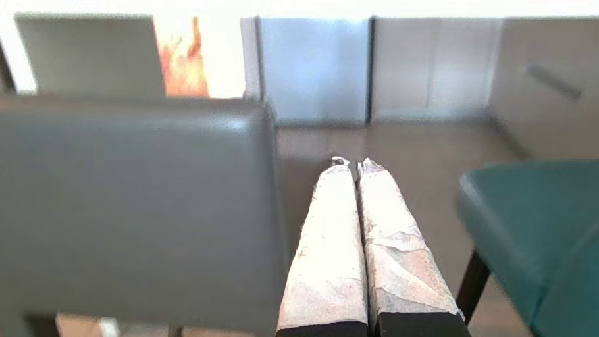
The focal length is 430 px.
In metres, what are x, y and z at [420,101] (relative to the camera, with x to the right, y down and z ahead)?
(0.737, -0.402, 2.579)

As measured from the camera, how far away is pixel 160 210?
0.390m

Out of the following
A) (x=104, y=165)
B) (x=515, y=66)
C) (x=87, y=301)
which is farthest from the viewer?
(x=515, y=66)

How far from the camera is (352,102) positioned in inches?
99.51

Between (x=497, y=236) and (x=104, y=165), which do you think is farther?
(x=497, y=236)

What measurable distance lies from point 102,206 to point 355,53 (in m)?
2.173

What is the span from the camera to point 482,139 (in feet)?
7.551

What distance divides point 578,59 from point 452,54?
929 millimetres

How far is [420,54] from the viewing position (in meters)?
2.456

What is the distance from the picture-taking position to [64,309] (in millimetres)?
475

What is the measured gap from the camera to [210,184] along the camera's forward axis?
0.371 metres

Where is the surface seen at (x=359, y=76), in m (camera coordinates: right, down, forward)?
(0.347, -0.520, 2.459)

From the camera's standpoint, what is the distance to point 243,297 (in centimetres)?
42.3

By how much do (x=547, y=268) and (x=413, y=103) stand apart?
227.3cm

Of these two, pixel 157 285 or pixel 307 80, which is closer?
pixel 157 285

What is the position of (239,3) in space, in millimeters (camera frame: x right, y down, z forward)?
(-94, -265, 715)

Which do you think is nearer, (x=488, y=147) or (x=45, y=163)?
(x=45, y=163)

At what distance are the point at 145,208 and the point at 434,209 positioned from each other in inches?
57.21

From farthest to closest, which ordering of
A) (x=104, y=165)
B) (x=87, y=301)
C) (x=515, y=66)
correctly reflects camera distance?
(x=515, y=66) → (x=87, y=301) → (x=104, y=165)

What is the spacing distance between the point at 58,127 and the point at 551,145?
73.52 inches

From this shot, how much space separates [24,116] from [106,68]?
2.589 feet

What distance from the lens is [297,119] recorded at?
2.613 m

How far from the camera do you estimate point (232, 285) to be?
0.417 metres
